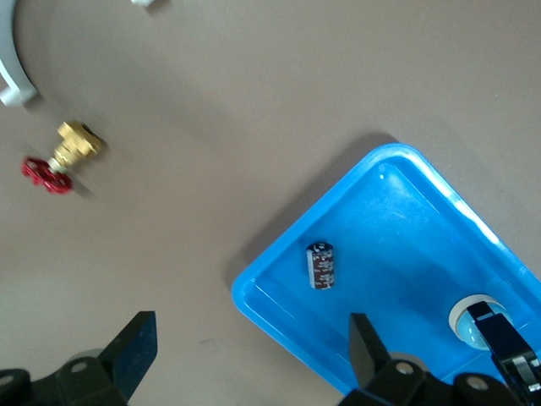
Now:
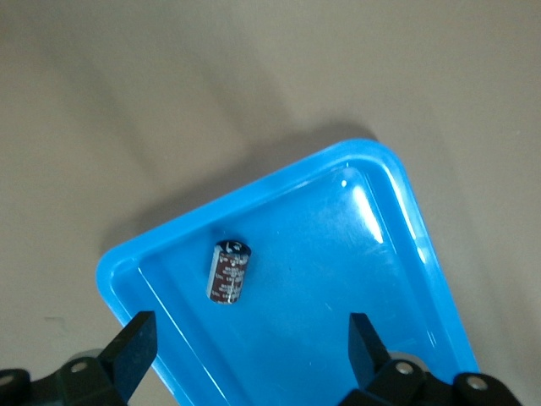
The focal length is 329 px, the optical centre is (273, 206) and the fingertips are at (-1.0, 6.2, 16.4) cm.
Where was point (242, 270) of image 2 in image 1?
[331, 260]
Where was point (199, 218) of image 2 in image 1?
[291, 236]
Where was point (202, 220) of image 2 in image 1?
[291, 237]
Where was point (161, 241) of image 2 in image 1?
[270, 260]
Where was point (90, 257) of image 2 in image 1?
[221, 289]
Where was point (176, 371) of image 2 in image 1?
[305, 348]
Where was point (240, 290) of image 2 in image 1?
[334, 275]
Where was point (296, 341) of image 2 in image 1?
[388, 301]
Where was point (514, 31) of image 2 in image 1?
[465, 32]
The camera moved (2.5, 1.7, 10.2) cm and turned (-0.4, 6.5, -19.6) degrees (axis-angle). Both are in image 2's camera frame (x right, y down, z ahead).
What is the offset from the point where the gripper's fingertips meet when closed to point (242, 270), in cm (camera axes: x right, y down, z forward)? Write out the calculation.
In image 1: (331, 260)
Lens distortion: small
With the camera's turn undone = (331, 260) rotated by (0.4, -6.5, 19.6) degrees = (273, 267)
Parallax in x = 273 - 242 = 31 px
Pixels from centre = 273 - 273 = 0 px
Depth = (focal length × move right - pixels from centre × move ahead) / parallax = (329 × 2.5 - 0 × 10.2) / 31 = (822.5 - 0) / 31 = 822.5 / 31 = 26.5 cm
Right of the camera = (x - centre x) × depth / focal length = (242 - 273) × 26.5 / 329 = -2.5 cm
Down from the camera = (y - centre y) × depth / focal length = (270 - 206) × 26.5 / 329 = 5.2 cm
Offset = (right, down, depth) - fingertips = (-2.5, 5.2, 26.5) - (-1.0, 6.2, 16.4) = (-1.5, -1.0, 10.1) cm
Between the fingers? no
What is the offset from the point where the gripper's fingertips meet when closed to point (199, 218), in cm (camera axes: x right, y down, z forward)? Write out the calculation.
In image 1: (291, 236)
Lens distortion: small
With the camera's turn undone = (291, 236) rotated by (0.4, -6.5, 19.6) degrees = (244, 232)
Parallax in x = 244 - 199 = 45 px
Pixels from centre = 244 - 273 = -29 px
Depth = (focal length × move right - pixels from centre × move ahead) / parallax = (329 × 2.5 - (-29) × 10.2) / 45 = (822.5 - (-295.8)) / 45 = 1118.3 / 45 = 24.9 cm
Right of the camera = (x - centre x) × depth / focal length = (199 - 273) × 24.9 / 329 = -5.6 cm
Down from the camera = (y - centre y) × depth / focal length = (218 - 206) × 24.9 / 329 = 0.9 cm
Offset = (right, down, depth) - fingertips = (-5.6, 0.9, 24.9) - (-1.0, 6.2, 16.4) = (-4.6, -5.3, 8.5) cm
Between the fingers? no
